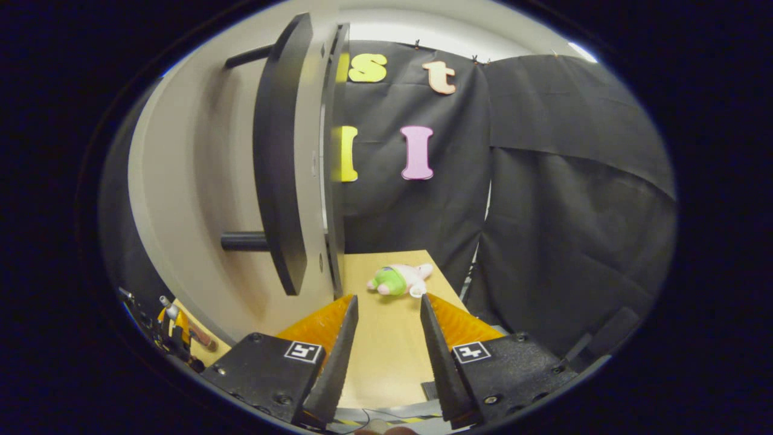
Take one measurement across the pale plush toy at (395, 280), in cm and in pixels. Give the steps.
Real size ≈ 17.8 cm
Edge pixels: (370, 280), (424, 280)
Apparent size = 424 - 370 = 54 px
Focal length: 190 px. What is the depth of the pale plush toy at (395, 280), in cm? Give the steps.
Depth = focal length × real size / apparent size = 190 × 17.8 / 54 = 62.6 cm
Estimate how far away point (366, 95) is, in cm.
72.3
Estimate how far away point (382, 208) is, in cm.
95.2
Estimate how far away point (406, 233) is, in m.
1.02
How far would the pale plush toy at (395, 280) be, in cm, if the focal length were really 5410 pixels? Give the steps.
Depth = focal length × real size / apparent size = 5410 × 17.8 / 54 = 1783.3 cm
